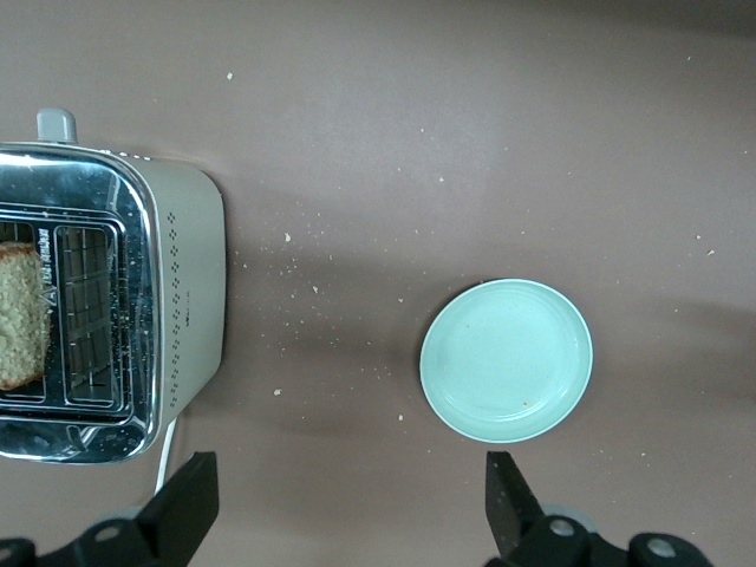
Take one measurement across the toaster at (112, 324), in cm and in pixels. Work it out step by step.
Real size ≈ 24.2 cm
Edges: (112, 151), (112, 462)
Size in pixels = 462 − 151 = 311 px
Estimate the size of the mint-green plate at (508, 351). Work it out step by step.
Real size ≈ 19.9 cm
Edges: (421, 360), (592, 360)
Size in pixels = 592 − 421 = 171 px
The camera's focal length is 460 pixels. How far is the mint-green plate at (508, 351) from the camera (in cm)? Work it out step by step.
Depth = focal length × real size / size in pixels = 460 × 19.9 / 171 = 53.5 cm
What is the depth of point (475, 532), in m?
0.594
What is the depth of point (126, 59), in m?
0.470
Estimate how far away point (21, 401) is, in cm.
34.9
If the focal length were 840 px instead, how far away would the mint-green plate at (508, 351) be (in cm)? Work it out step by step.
Depth = focal length × real size / size in pixels = 840 × 19.9 / 171 = 97.8 cm
